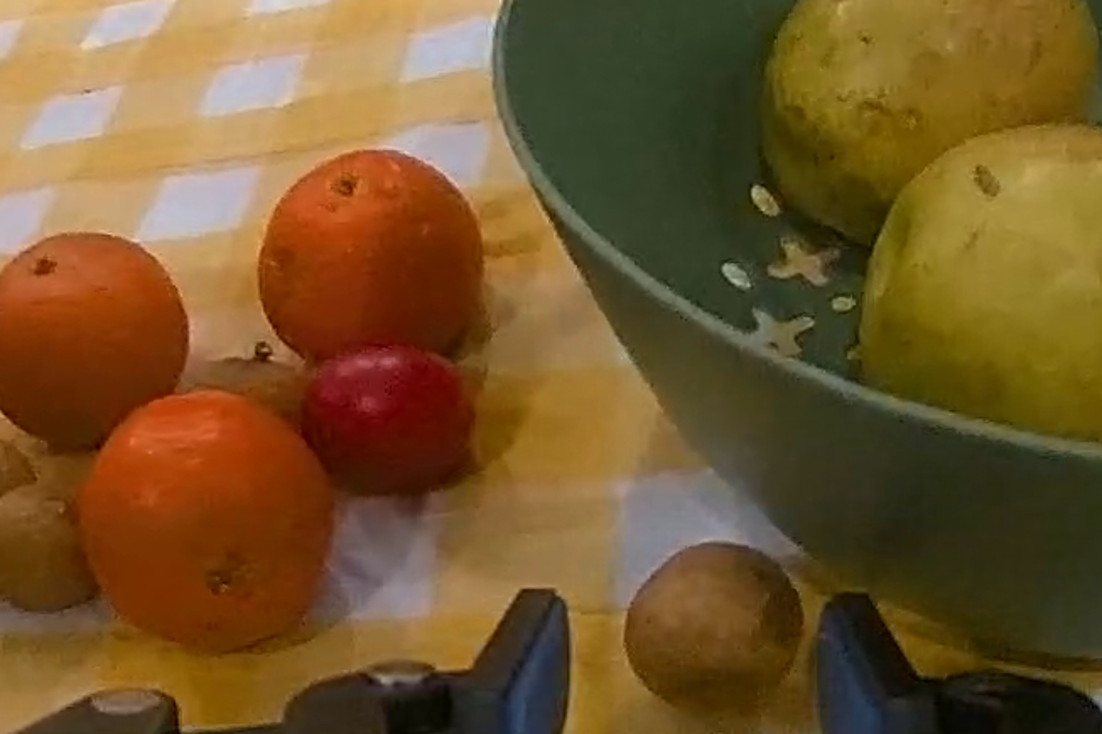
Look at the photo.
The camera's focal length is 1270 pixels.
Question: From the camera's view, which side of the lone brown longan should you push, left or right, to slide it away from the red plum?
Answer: Left.

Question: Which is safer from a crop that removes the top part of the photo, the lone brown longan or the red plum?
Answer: The lone brown longan.

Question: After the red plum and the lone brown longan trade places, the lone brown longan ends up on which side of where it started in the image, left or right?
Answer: Left.

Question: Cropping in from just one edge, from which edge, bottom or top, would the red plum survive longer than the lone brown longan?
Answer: Bottom.

